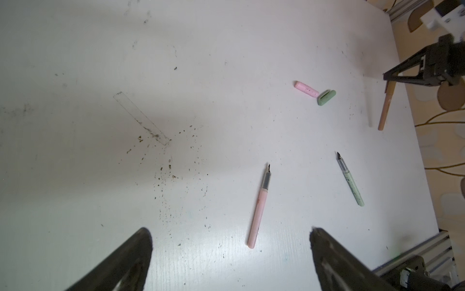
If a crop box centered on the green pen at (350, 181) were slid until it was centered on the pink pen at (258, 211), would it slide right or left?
left
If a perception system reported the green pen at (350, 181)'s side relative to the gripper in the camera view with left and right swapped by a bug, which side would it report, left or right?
left
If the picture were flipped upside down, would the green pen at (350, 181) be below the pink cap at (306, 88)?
no
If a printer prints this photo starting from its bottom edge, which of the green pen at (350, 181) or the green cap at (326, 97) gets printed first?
the green pen
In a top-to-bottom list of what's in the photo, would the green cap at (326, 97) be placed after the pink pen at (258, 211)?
no
